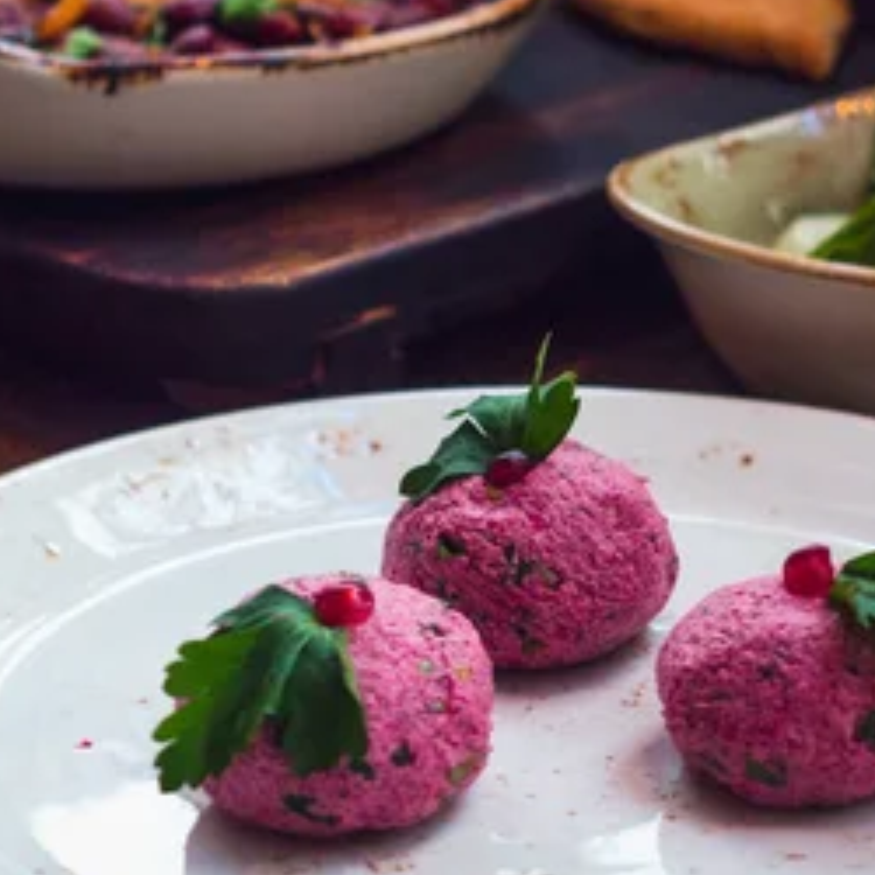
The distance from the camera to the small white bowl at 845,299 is 953 millimetres.
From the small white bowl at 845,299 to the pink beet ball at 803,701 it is 158 millimetres.
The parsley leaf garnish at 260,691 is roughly 35 millimetres across.
